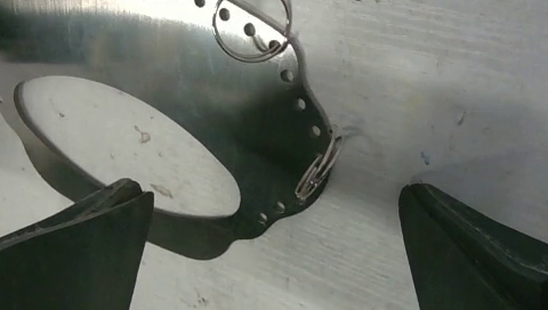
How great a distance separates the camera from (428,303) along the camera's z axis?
0.12 m

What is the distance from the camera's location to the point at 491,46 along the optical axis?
12.3 cm

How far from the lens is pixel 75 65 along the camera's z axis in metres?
0.20

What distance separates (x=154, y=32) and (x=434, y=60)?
3.72 inches

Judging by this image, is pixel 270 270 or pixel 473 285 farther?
pixel 270 270

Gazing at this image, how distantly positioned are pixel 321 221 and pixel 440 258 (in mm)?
60

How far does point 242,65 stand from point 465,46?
2.70 inches

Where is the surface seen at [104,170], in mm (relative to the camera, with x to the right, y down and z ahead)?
(-73, 6, 215)

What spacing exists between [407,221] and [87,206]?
8.8 centimetres

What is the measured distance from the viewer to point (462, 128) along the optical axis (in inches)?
5.33

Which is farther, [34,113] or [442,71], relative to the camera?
[34,113]

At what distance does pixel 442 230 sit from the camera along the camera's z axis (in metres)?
0.11

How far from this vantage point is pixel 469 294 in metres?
0.10

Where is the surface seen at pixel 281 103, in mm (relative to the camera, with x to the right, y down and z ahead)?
(2, -17, 158)

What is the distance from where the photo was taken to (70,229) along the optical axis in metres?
0.10

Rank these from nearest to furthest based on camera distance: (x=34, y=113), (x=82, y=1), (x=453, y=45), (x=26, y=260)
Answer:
1. (x=26, y=260)
2. (x=453, y=45)
3. (x=82, y=1)
4. (x=34, y=113)

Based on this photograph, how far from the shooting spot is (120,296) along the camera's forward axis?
0.13 metres

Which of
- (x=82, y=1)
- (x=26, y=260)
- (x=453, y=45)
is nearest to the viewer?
(x=26, y=260)

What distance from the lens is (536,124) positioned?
0.414 feet

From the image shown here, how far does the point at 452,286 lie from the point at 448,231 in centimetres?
1.2

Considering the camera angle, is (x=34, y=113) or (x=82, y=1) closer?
(x=82, y=1)

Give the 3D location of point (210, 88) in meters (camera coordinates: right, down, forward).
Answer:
(-0.022, -0.023, 0.169)
